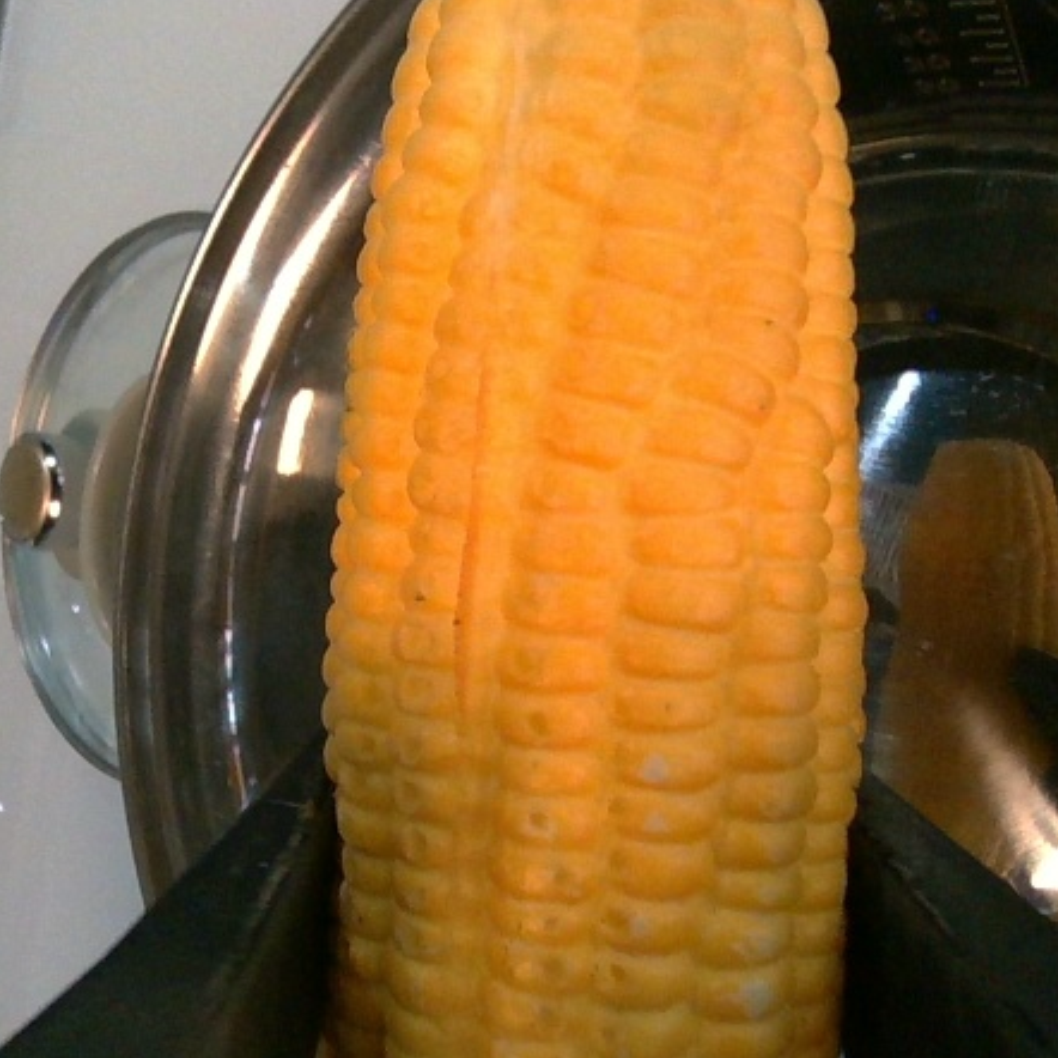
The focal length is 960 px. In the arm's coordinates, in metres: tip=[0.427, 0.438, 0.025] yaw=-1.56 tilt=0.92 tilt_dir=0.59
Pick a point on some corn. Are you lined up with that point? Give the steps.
Corn: pixel (599, 556)
Where the gripper would land if lowered vertically: (566, 759)
Gap right in the picture ≈ 0.019 m
Gap up in the picture ≈ 0.015 m
Picture right, in the arm's axes = (cos(yaw), sin(yaw)) = (cos(-1.56), sin(-1.56)) = (0.011, -1.000)
Picture up, in the arm's axes = (-sin(yaw), cos(yaw)) = (1.000, 0.011)
Move = gap right × picture right + gap up × picture up = 0.019 × (0.011, -1.000) + 0.015 × (1.000, 0.011) = (0.015, -0.019) m
New position = tip + move = (0.427, 0.438) + (0.015, -0.019) = (0.442, 0.419) m
Distance to move = √(0.015² + (-0.019)²) = 0.024 m
Lined up (within 0.02 m)? 0.024 ≥ 0.02, so no
